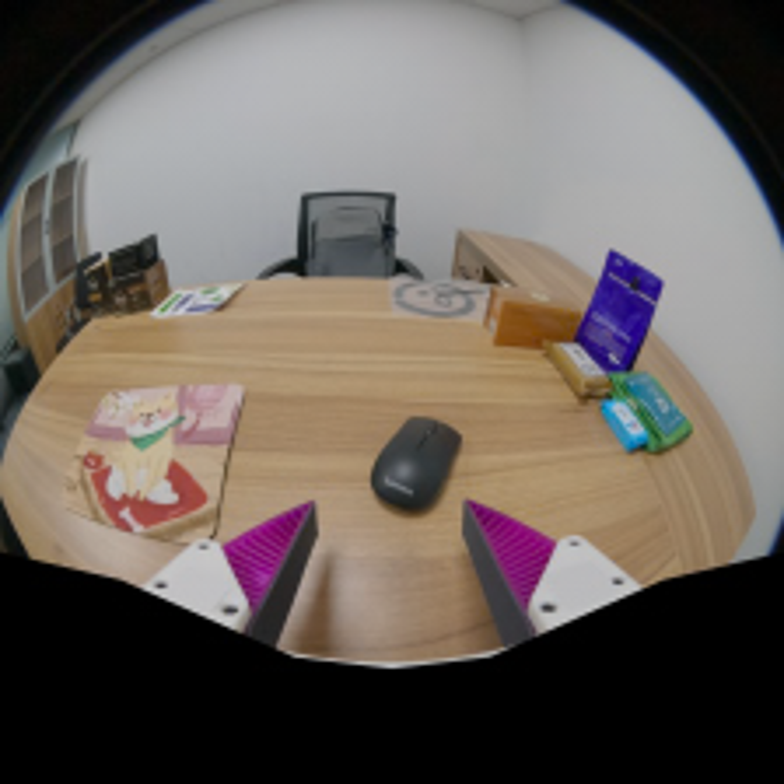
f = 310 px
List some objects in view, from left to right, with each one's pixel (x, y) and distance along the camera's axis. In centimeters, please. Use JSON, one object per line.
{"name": "colorful paper booklet", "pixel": [201, 299], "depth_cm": 54.4}
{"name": "black mesh office chair", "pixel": [337, 232], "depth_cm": 108.2}
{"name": "black computer mouse", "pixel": [411, 470], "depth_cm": 24.3}
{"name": "brown box", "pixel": [516, 316], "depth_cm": 42.7}
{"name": "purple pouch", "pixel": [614, 327], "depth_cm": 40.0}
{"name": "small blue packet", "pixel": [617, 414], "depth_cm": 32.5}

